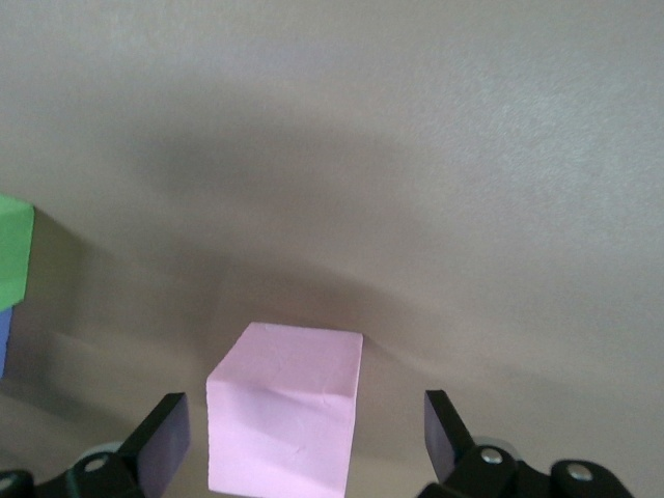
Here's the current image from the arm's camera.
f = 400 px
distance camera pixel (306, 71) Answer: Close to 7.4 in.
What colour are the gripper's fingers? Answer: Mostly black
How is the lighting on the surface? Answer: The light is soft and uneven, with blurry shadows falling across the surface.
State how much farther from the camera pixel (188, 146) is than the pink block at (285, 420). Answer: Roughly 1.8 in.
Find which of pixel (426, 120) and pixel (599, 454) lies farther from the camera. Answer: Pixel (599, 454) is the more distant one.
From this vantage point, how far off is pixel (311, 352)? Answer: About 7.6 in.
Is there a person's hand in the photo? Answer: No, there isn't
